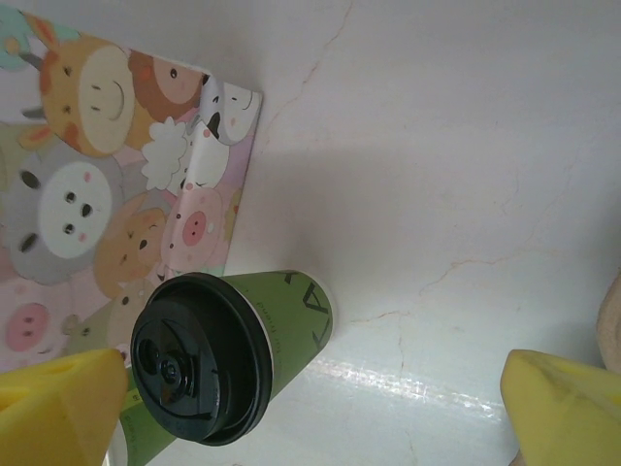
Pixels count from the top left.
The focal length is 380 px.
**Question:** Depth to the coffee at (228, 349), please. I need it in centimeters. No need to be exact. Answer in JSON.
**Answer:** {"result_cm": 17}

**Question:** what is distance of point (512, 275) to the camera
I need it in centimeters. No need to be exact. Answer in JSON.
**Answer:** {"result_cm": 22}

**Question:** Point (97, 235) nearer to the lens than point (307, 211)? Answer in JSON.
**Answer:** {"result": true}

